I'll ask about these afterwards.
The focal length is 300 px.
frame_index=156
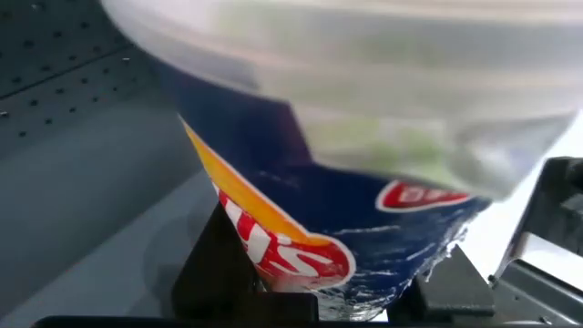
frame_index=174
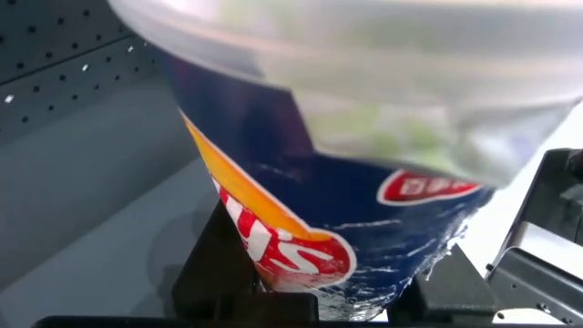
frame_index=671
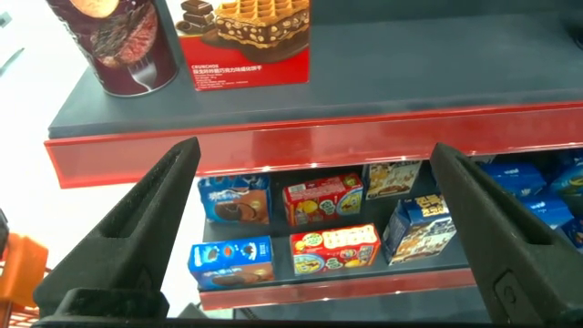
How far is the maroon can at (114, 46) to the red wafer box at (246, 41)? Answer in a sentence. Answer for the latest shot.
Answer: It comes to 0.086 meters.
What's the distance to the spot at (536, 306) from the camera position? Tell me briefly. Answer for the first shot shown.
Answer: Approximately 0.380 meters.
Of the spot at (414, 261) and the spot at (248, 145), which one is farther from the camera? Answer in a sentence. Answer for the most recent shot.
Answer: It would be the spot at (414, 261).
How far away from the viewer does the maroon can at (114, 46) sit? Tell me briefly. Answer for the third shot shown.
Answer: About 0.193 meters from the camera.
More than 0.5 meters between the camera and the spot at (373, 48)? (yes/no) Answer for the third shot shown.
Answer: no
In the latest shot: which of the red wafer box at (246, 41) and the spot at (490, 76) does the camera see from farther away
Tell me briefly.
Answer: The spot at (490, 76), I'd say.
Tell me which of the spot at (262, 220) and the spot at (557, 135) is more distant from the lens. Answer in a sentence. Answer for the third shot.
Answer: My answer is the spot at (262, 220).
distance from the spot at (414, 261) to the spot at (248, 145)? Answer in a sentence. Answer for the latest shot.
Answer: It's about 0.362 meters.
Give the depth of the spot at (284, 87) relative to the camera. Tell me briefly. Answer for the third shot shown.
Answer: Looks like 0.217 meters.
